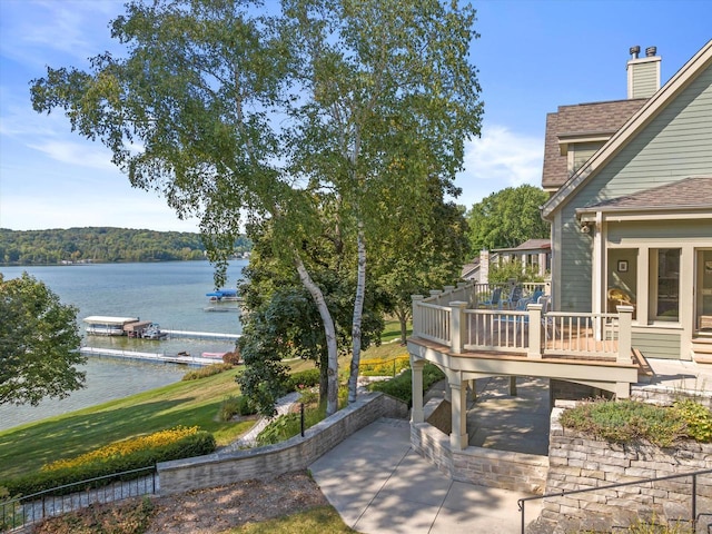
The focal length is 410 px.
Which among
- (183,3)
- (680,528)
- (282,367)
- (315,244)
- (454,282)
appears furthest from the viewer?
(454,282)

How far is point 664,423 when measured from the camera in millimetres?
6352

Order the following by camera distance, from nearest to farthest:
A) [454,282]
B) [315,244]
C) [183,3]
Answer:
[183,3] → [315,244] → [454,282]

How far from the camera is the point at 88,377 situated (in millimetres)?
32750

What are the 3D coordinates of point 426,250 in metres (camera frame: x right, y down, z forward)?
(3.22, -0.73, 18.83)

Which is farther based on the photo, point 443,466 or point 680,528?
point 443,466

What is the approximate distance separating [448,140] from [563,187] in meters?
3.07

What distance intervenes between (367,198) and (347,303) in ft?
12.0

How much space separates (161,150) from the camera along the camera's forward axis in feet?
29.2

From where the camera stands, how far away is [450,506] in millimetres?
7195

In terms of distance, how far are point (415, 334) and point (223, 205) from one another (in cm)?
554

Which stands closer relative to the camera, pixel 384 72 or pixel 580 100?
pixel 384 72

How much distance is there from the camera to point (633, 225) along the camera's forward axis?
8680 millimetres

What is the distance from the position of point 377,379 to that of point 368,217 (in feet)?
28.4

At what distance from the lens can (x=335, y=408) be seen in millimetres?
10992

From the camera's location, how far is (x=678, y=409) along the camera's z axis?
21.5 ft

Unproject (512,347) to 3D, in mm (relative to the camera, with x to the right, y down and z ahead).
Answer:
(3063, 1580, 8102)

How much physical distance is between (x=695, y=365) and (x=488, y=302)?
18.4 ft

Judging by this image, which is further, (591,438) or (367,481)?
(367,481)

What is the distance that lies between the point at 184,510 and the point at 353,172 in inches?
306

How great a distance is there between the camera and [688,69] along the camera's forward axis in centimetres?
917

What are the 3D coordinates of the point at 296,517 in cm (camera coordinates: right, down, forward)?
(-99, 419, 690)

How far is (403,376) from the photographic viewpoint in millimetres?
14672
